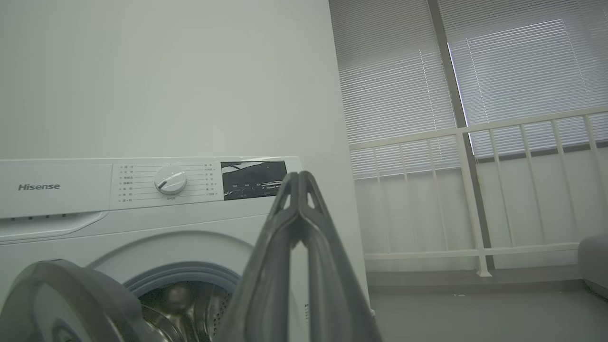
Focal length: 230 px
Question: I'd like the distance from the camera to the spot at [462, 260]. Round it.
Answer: 157 centimetres

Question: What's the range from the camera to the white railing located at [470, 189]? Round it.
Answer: 152 centimetres

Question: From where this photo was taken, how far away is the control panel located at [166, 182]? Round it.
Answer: 44 centimetres

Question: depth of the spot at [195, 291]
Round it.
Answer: 45 centimetres

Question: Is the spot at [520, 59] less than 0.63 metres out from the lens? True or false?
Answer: false

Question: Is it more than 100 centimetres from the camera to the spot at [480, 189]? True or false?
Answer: true

